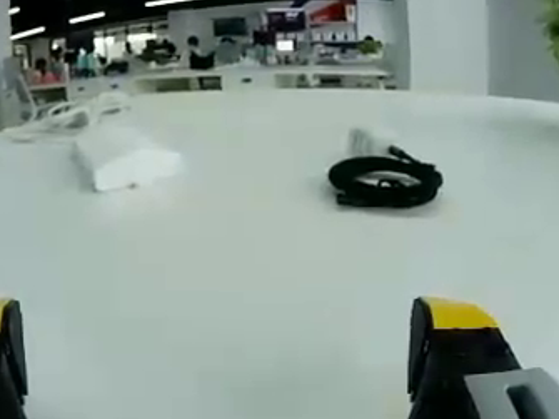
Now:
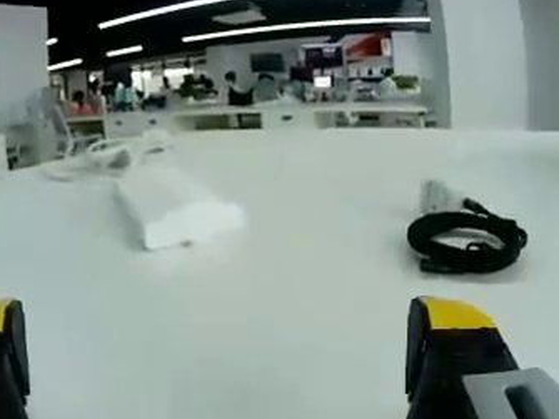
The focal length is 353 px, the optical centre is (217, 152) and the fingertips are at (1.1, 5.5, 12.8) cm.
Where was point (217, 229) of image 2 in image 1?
[160, 175]
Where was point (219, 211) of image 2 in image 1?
[162, 156]
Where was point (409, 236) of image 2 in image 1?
[330, 175]
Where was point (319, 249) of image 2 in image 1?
[250, 189]
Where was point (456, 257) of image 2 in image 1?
[372, 193]
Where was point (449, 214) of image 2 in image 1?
[374, 158]
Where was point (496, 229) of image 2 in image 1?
[416, 172]
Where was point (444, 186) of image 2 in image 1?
[369, 134]
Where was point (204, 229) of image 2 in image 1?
[148, 174]
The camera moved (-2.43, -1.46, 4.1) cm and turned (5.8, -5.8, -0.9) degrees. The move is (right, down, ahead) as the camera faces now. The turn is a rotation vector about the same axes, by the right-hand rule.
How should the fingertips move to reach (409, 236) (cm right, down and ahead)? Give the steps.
In image 1: (330, 175)
Lens distortion: too large to triangulate
Estimated depth ~ 24.5 cm
Right of the camera ~ 15.3 cm
Down from the camera ~ 6.7 cm
Offset = (right, down, depth) - fingertips = (15.3, 6.7, 24.5) - (1.1, 5.5, 12.8) = (14.2, 1.2, 11.7) cm
Would the fingertips close on that exact spot? no
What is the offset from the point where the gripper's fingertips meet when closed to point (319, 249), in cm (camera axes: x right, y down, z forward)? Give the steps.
In image 1: (250, 189)
Lens distortion: too large to triangulate
Estimated depth ~ 29.6 cm
Right of the camera ~ 9.0 cm
Down from the camera ~ 8.7 cm
Offset = (right, down, depth) - fingertips = (9.0, 8.7, 29.6) - (1.1, 5.5, 12.8) = (7.9, 3.2, 16.8) cm
Would the fingertips close on that exact spot? no
